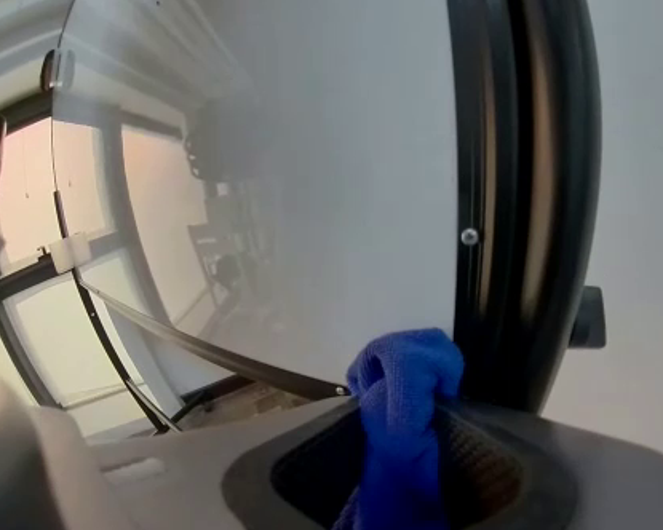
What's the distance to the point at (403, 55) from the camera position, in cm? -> Roughly 6.2 cm
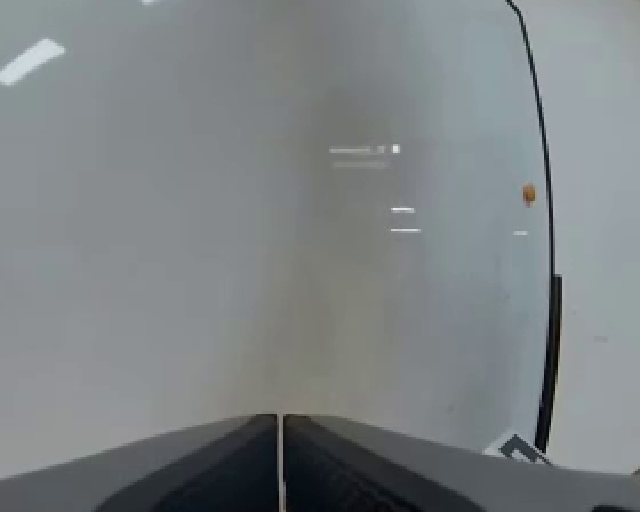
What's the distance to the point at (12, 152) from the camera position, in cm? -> Roughly 13.5 cm
